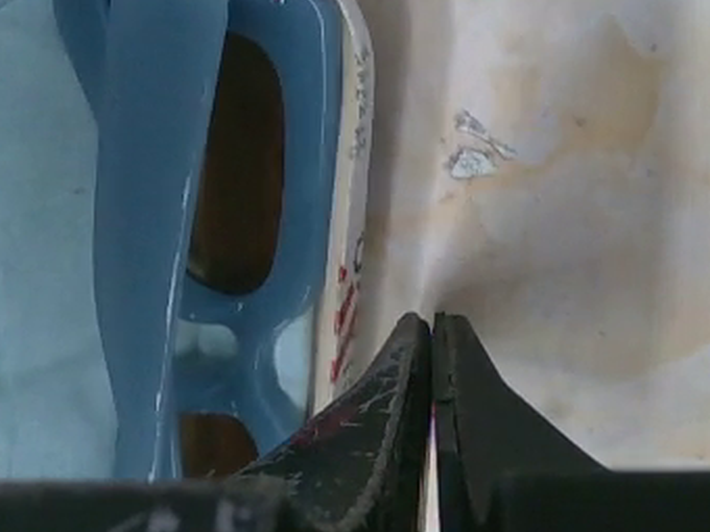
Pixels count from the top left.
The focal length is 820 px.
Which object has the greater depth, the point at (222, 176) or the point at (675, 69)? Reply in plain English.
The farther one is the point at (222, 176).

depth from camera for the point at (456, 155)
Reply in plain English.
Roughly 14.0 cm.

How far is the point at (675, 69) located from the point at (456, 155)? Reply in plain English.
That's roughly 3.9 cm.

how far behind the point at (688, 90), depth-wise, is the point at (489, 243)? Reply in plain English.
Around 2.3 cm, I think.

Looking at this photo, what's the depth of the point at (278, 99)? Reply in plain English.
Estimated at 13.0 cm.

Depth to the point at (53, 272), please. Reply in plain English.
The depth is 14.5 cm.

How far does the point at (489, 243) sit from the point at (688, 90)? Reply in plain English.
Around 4.3 cm.

